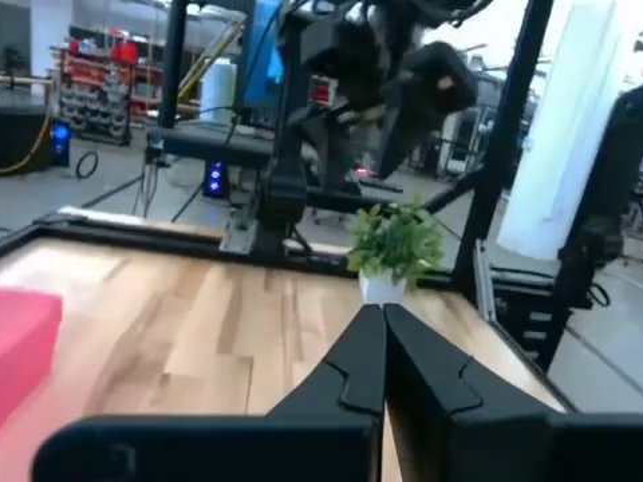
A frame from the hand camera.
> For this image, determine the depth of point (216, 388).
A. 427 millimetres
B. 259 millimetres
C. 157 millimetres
A
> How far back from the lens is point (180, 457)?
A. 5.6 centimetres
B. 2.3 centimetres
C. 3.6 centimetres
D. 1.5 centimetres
C
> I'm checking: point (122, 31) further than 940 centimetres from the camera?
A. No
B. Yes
A
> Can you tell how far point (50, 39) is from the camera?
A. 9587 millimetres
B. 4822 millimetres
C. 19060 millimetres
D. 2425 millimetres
B
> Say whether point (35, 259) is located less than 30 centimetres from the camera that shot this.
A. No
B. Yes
A
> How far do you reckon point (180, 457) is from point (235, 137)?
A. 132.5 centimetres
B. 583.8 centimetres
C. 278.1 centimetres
A
